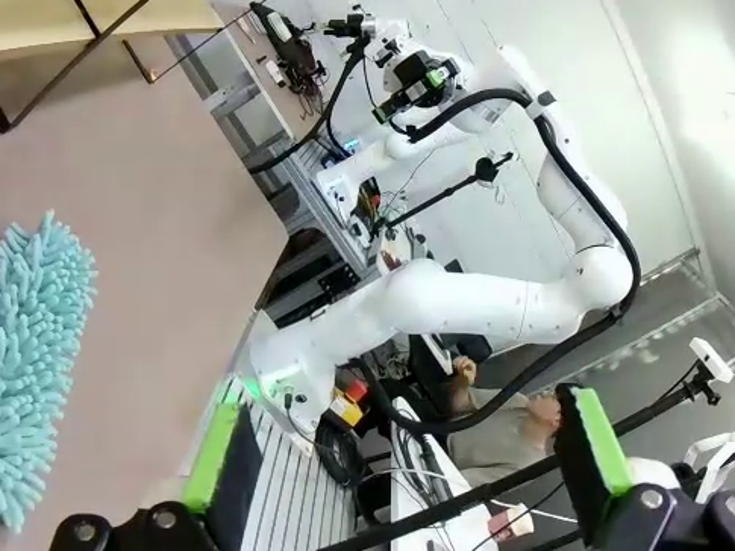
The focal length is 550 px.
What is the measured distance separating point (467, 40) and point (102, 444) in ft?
10.906

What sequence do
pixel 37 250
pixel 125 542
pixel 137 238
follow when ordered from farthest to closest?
pixel 137 238, pixel 37 250, pixel 125 542

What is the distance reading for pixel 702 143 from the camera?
2.948 meters

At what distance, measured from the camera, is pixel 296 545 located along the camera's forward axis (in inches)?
33.57

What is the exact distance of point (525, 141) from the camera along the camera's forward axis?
344.3 cm

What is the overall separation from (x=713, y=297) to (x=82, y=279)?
12.904 ft

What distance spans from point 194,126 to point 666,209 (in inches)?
147.08

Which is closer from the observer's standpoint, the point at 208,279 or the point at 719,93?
the point at 208,279

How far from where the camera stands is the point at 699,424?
2635mm

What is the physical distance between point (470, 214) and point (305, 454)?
2902mm

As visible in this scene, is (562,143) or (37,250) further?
(562,143)

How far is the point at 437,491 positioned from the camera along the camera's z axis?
1.235 m

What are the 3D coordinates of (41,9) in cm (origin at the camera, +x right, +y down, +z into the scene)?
(-28.4, -22.5, 37.7)

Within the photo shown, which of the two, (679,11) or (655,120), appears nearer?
(679,11)

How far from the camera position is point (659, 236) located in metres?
3.782

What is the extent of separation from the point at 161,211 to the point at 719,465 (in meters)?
1.406

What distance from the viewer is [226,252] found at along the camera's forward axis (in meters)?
0.864

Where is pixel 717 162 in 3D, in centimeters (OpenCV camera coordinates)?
(214.6, -69.9, 286.6)

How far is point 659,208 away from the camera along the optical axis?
12.051ft

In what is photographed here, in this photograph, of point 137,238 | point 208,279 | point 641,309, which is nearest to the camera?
point 137,238

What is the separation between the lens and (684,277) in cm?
371.2

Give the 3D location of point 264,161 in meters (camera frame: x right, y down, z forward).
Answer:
(-0.379, -0.415, 1.962)

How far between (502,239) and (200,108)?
3053 millimetres
